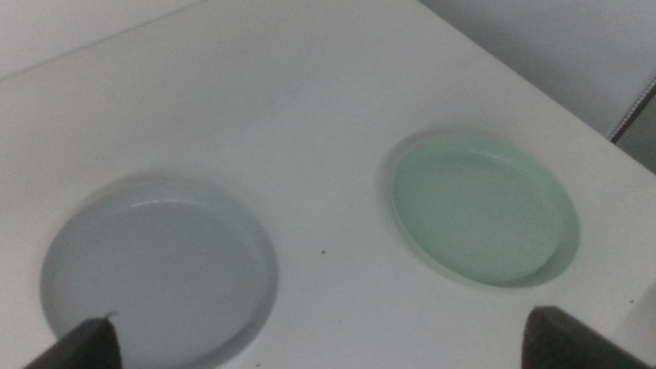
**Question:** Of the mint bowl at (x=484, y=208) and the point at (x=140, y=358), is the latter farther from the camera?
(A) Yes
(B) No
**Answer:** B

